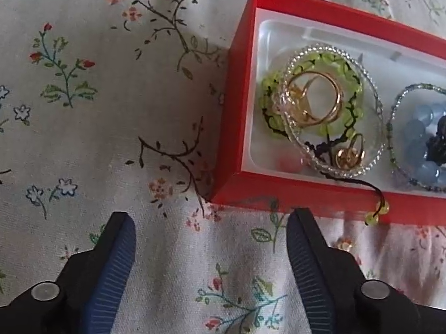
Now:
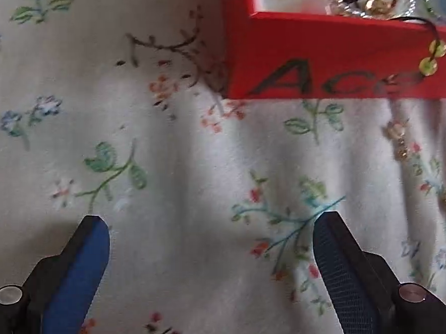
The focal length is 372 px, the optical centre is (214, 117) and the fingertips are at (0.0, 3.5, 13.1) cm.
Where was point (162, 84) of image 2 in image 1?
[160, 186]
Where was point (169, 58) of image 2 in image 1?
[169, 164]
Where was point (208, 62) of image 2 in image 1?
[199, 171]
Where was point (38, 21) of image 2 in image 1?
[65, 104]
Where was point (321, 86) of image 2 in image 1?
[286, 208]
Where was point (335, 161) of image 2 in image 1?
[285, 268]
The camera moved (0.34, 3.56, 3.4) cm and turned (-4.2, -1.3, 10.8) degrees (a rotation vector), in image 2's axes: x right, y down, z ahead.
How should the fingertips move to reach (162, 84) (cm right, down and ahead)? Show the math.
Match in image 1: (160, 186)
Lens distortion: small
Without the rotation = (160, 186) rotated by (4.2, 1.3, -10.8) degrees = (180, 166)
Shift in y = 166 − 84 = 82 px
Pixels from centre = 166 − 117 = 49 px
Depth = (focal length × move down − pixels from centre × move ahead) / shift = (372 × 3.56 − 49 × 3.4) / 82 = (1324.32 − 166.6) / 82 = 1157.72 / 82 = 14.1 cm
Right of the camera = (x − centre x) × depth / focal length = (162 − 214) × 14.1 / 372 = -2.0 cm
Down from the camera = (y − centre y) × depth / focal length = (84 − 117) × 14.1 / 372 = -1.3 cm
Offset = (right, down, depth) − fingertips = (-2.0, -1.3, 14.1) − (0.0, 3.5, 13.1) = (-2.0, -4.8, 1.0) cm
Would the fingertips close on that exact spot? no
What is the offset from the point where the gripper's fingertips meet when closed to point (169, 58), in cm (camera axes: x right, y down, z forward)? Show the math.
Match in image 1: (169, 164)
Lens distortion: small
Without the rotation = (169, 164) rotated by (4.2, 1.3, -10.8) degrees = (185, 143)
Shift in y = 143 − 58 = 85 px
Pixels from centre = 143 − 117 = 26 px
Depth = (focal length × move down − pixels from centre × move ahead) / shift = (372 × 3.56 − 26 × 3.4) / 85 = (1324.32 − 88.4) / 85 = 1235.92 / 85 = 14.5 cm
Right of the camera = (x − centre x) × depth / focal length = (169 − 214) × 14.5 / 372 = -1.8 cm
Down from the camera = (y − centre y) × depth / focal length = (58 − 117) × 14.5 / 372 = -2.3 cm
Offset = (right, down, depth) − fingertips = (-1.8, -2.3, 14.5) − (0.0, 3.5, 13.1) = (-1.8, -5.8, 1.4) cm
Would the fingertips close on that exact spot? no
